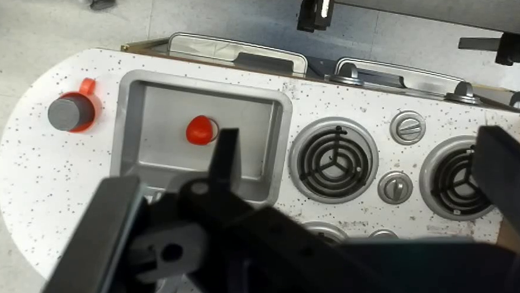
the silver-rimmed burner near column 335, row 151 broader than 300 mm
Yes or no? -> No.
